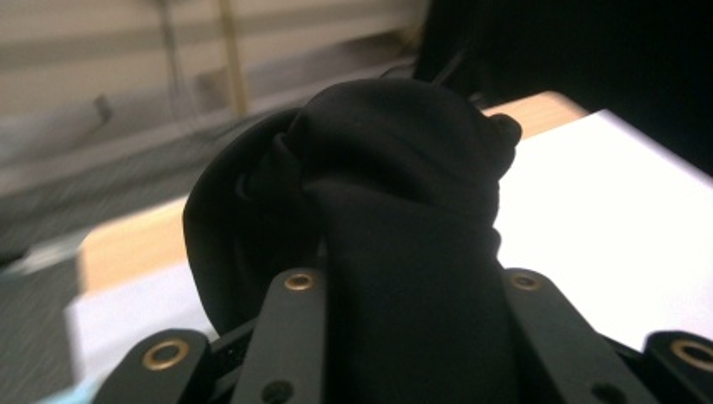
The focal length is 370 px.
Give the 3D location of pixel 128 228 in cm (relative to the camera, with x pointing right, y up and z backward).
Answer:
(-26.6, -3.0, -42.2)

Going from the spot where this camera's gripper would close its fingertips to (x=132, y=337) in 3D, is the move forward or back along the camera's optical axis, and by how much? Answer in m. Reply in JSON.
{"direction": "forward", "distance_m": 0.210}

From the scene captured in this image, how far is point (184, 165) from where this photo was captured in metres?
1.49

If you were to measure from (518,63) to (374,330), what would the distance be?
4.754 feet

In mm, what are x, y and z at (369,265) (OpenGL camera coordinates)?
(3, -13, -75)

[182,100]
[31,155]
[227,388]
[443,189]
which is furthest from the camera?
[182,100]

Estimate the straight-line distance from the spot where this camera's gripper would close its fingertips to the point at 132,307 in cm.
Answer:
33.1

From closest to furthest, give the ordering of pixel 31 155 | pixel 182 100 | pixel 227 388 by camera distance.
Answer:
1. pixel 227 388
2. pixel 31 155
3. pixel 182 100

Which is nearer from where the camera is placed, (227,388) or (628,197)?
(227,388)

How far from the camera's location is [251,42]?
1.39 meters

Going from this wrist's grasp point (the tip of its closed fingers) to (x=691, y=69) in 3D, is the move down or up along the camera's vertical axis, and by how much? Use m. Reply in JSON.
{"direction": "up", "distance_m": 0.326}

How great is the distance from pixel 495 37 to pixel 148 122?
4.917 ft

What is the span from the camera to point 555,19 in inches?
44.76

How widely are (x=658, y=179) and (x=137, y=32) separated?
54.44 inches

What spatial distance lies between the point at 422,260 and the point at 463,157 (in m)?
0.03

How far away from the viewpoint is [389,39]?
2239mm

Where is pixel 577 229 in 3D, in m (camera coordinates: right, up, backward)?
(0.281, -0.035, -0.462)

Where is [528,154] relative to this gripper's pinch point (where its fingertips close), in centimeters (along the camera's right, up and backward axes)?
(25.2, 8.1, -43.9)

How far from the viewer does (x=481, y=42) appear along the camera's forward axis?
53.51 inches

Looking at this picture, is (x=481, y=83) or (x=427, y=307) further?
(x=481, y=83)

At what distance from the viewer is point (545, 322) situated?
0.06m

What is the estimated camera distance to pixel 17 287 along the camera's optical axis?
1119mm

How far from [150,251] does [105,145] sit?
55.89 inches

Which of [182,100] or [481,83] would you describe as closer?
[481,83]

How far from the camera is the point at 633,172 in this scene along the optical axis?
54.7cm

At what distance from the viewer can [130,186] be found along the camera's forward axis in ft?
4.60

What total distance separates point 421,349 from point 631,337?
425 mm
